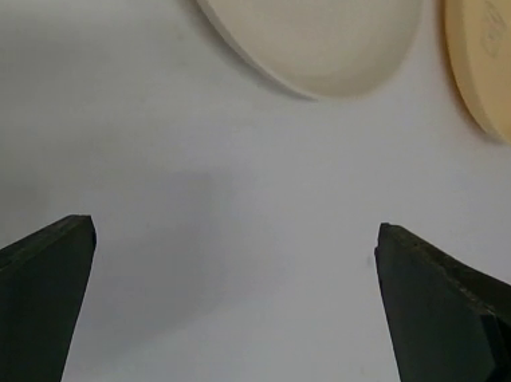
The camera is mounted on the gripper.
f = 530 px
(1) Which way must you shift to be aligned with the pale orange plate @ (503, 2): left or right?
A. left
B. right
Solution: B
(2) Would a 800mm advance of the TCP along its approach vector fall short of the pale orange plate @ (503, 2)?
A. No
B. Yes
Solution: A
